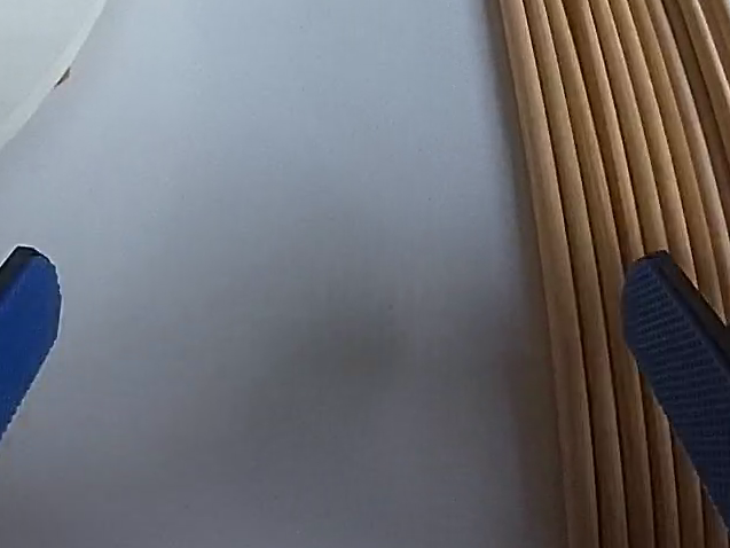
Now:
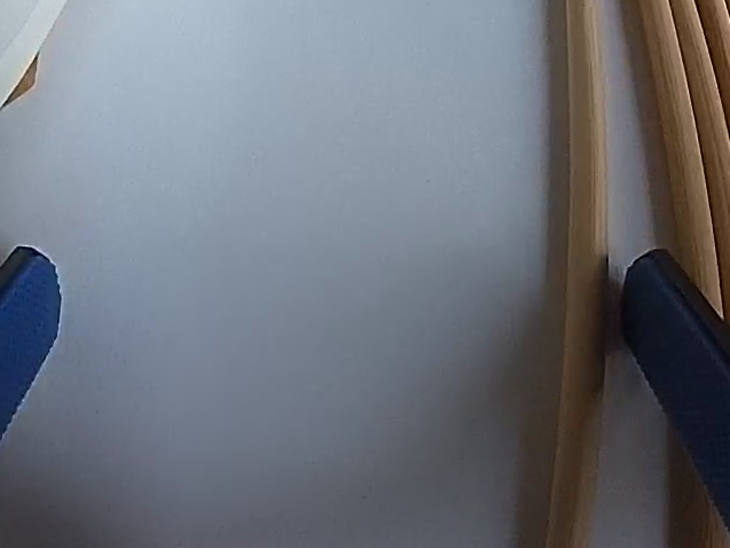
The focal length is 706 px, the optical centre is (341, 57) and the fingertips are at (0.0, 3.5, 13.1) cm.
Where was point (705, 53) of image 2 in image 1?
[583, 95]
